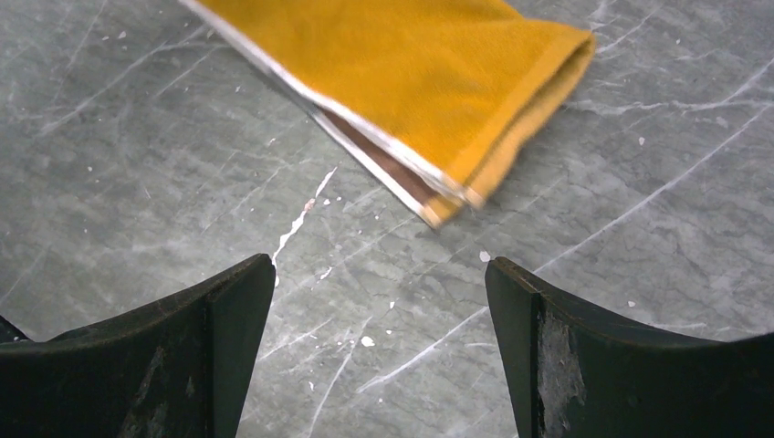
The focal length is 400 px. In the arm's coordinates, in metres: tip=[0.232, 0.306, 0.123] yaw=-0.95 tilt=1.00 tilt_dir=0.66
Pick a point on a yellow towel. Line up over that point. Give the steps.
Yellow towel: at (434, 79)
Where the gripper would land: (397, 268)
Error right in the picture ≈ 0.025 m
Error up in the picture ≈ 0.121 m
Picture right, in the arm's axes = (cos(yaw), sin(yaw)) = (cos(-0.95), sin(-0.95)) = (0.582, -0.813)
Picture up, in the arm's axes = (-sin(yaw), cos(yaw)) = (0.813, 0.582)
Move = error right × picture right + error up × picture up = 0.025 × (0.582, -0.813) + 0.121 × (0.813, 0.582) = (0.113, 0.050) m
Goal = tip + move = (0.232, 0.306) + (0.113, 0.050) = (0.345, 0.356) m
Distance to move = √(0.113² + 0.050²) = 0.124 m
Lined up before the move (within 0.02 m)? 0.124 ≥ 0.02, so no
